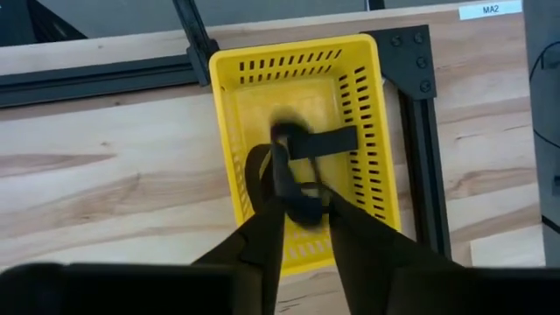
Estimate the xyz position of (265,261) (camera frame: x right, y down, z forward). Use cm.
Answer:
(-0.3, 2.2, 6.2)

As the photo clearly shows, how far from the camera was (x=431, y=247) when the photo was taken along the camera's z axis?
0.255 meters

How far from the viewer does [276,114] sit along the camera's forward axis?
0.241 metres

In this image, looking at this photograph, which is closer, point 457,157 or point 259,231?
point 259,231

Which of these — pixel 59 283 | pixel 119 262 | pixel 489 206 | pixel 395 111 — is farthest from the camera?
pixel 489 206

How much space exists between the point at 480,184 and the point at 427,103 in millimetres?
109

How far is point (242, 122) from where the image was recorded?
237mm

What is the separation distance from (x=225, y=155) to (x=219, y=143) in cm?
6.0

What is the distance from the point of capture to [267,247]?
0.067 meters

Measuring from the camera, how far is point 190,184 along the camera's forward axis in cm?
23.8

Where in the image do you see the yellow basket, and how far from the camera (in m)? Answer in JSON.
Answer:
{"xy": [374, 130], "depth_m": 0.207}

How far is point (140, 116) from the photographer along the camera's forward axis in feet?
0.750

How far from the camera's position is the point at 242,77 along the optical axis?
0.704 ft

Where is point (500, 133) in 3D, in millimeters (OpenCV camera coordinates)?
(218, -25, 279)

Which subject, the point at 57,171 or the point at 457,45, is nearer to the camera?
the point at 57,171

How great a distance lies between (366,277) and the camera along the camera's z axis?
0.233 feet

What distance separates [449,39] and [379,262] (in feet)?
0.916

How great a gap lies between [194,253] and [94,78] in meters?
0.157
